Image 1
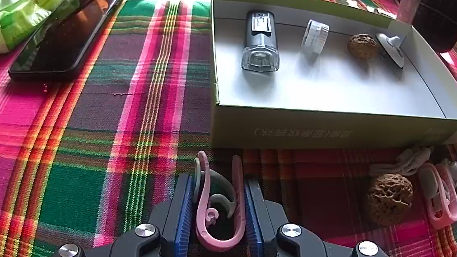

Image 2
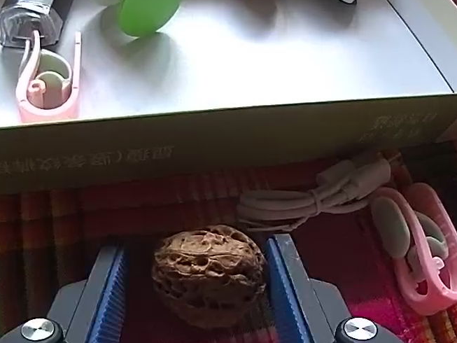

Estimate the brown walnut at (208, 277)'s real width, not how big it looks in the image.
3.0 cm
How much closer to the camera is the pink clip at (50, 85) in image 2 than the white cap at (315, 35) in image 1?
4.6 cm
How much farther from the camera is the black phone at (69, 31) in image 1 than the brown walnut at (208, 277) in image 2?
8.9 cm
